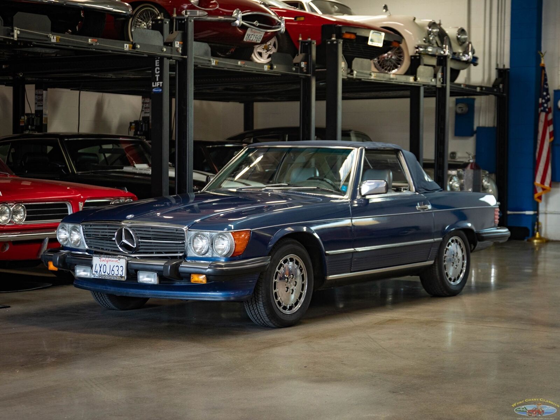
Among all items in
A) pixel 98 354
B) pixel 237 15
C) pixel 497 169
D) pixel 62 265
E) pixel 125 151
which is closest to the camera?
pixel 98 354

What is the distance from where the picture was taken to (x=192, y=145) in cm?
857

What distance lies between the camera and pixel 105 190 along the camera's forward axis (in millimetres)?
7859

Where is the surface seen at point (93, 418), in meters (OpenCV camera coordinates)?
(-0.86, 0.97, 3.74)

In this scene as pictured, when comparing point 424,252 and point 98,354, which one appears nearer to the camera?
point 98,354

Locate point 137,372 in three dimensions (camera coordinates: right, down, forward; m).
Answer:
(-0.81, 0.92, 4.57)

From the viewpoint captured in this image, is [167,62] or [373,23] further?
[373,23]

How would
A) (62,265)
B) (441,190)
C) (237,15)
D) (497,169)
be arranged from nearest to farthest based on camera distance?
1. (62,265)
2. (441,190)
3. (237,15)
4. (497,169)

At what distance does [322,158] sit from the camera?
6.64 m

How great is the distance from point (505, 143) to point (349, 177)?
29.7 ft

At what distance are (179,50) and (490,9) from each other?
26.9ft

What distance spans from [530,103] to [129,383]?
1173 centimetres

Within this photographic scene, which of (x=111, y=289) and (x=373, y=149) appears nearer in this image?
(x=111, y=289)

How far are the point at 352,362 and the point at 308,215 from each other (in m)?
1.33

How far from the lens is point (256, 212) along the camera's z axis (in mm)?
5570

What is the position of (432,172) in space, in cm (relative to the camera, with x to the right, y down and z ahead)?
(257, -64, 1364)

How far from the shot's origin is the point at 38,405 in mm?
3938

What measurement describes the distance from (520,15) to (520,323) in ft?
31.0

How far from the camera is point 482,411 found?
3883 mm

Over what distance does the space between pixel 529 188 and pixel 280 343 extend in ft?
33.8

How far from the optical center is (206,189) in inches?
269

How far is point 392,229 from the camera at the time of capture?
21.6 feet

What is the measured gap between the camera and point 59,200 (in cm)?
742
